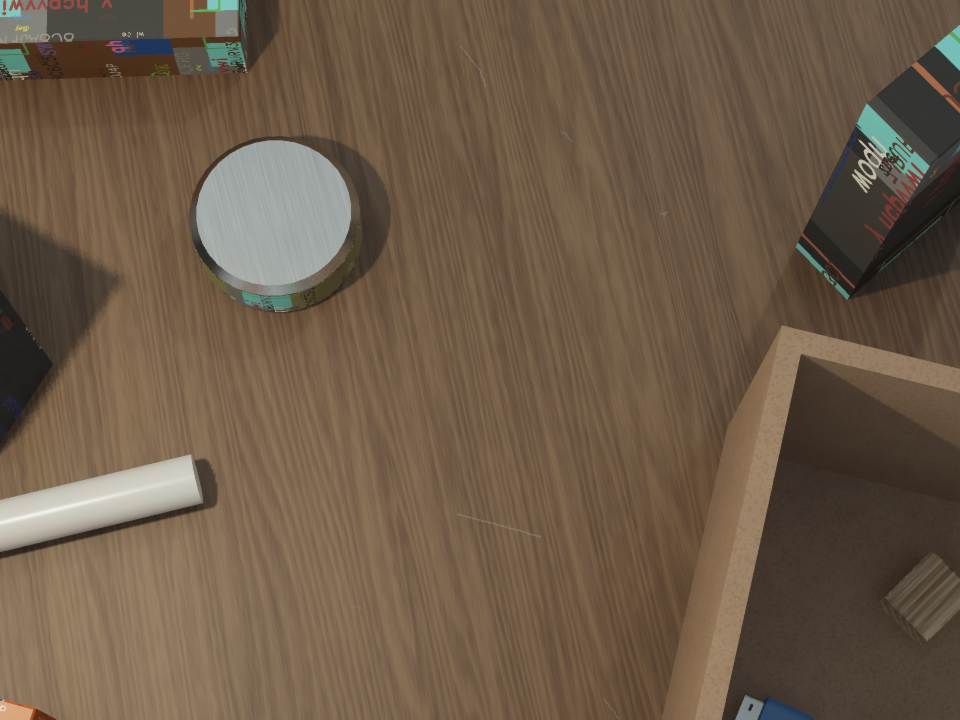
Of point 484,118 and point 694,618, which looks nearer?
point 694,618

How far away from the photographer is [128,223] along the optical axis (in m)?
1.003

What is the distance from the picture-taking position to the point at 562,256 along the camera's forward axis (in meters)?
1.001

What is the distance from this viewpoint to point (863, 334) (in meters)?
0.991

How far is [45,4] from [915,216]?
17.55 inches

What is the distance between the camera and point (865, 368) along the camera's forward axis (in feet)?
2.652

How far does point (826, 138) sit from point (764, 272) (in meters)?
0.082

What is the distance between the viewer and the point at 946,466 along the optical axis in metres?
0.910

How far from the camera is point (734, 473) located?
86.7cm

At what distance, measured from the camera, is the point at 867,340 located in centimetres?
99.0

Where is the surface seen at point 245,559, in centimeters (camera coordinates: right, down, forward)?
(-11.5, 9.8, 95.4)

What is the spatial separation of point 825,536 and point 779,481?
3.5cm

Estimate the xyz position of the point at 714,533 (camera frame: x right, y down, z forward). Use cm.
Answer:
(10.8, 8.0, 89.4)

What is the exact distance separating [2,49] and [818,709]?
52.2 cm

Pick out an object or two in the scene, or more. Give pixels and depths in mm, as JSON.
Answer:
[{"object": "block", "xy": [924, 598], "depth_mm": 931}]

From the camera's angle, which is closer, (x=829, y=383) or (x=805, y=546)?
(x=829, y=383)

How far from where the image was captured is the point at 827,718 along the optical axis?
93.3cm

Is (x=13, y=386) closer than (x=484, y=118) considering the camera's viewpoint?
Yes
